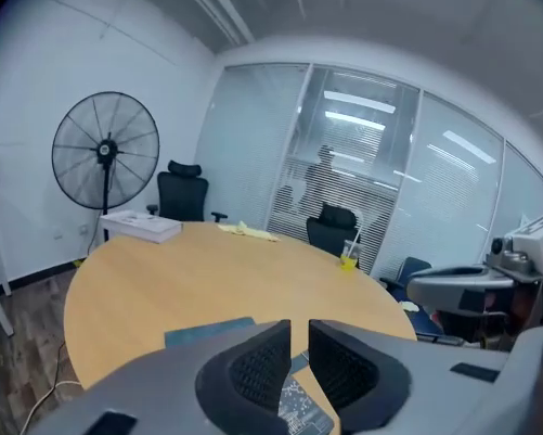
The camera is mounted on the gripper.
Q: Is the spot at pixel <221, 157> more in the foreground than the spot at pixel <435, 138>? Answer yes or no.
A: No
Q: Is the spot at pixel <325, 378> more in the foreground than the spot at pixel <312, 177>? Answer yes or no.
A: Yes
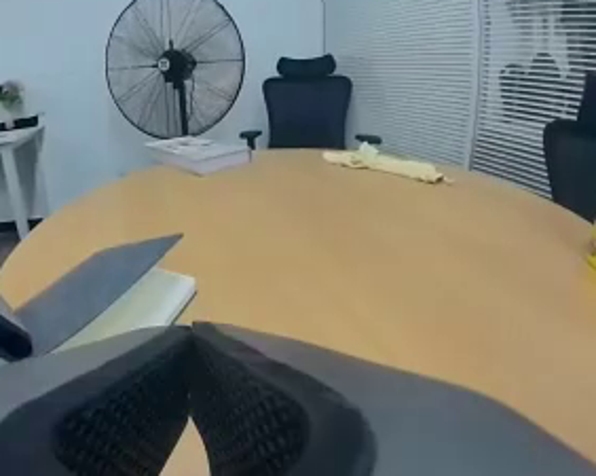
Q: Is the spot at pixel <75, 142> more in the foreground than the white pages at <138, 303>? Answer yes or no.
A: No
Q: Is the spot at pixel <318, 70> more in the foreground than the spot at pixel <170, 3>? Answer yes or no.
A: No
